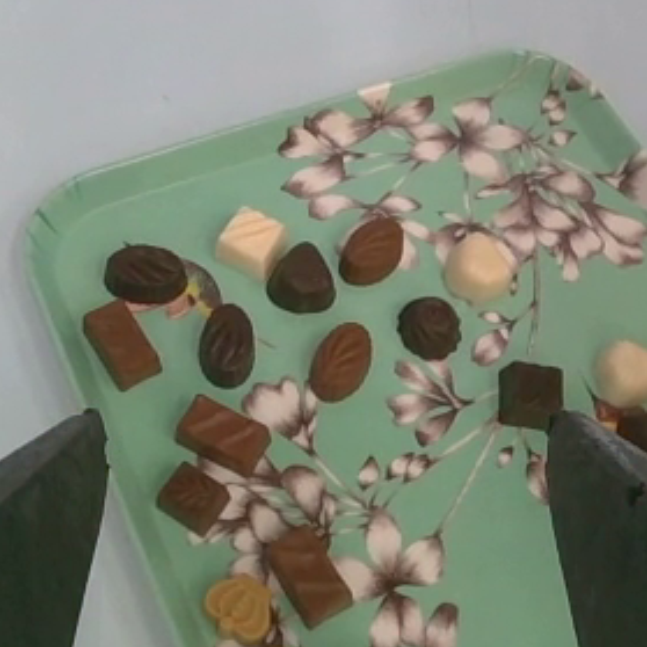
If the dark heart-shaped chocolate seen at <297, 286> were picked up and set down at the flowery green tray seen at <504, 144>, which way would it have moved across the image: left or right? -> right
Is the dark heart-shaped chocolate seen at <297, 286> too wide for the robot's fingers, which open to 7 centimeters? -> Nope
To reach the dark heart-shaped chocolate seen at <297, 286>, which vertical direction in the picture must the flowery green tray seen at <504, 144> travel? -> down
